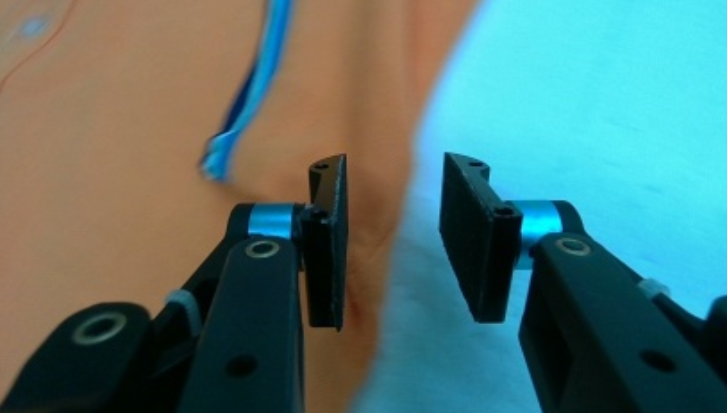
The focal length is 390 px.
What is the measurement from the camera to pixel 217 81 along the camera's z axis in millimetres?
151

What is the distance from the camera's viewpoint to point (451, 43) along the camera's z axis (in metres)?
0.146

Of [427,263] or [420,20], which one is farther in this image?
[420,20]

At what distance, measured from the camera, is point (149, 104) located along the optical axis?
0.498ft

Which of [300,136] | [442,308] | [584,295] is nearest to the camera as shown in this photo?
[584,295]

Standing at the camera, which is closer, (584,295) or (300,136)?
(584,295)

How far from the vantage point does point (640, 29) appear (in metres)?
0.135

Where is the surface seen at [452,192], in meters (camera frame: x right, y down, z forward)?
(0.023, -0.004, 0.099)

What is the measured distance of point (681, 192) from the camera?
11.1cm

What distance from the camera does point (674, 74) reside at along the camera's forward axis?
0.126 metres

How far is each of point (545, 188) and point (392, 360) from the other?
68 mm

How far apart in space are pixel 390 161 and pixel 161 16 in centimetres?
12.8

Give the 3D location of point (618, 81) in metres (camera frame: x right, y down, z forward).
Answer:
(0.085, -0.042, 0.128)

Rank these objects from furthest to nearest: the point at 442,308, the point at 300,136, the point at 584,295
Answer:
the point at 300,136
the point at 442,308
the point at 584,295

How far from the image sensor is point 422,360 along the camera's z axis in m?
0.106

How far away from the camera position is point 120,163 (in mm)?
143

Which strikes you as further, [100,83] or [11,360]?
[100,83]

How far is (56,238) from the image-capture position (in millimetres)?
135

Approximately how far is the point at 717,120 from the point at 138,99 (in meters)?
0.201

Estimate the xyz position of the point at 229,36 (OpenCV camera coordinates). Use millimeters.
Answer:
(-55, -70, 160)

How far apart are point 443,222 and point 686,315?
0.207 feet

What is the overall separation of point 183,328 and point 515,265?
0.215 ft
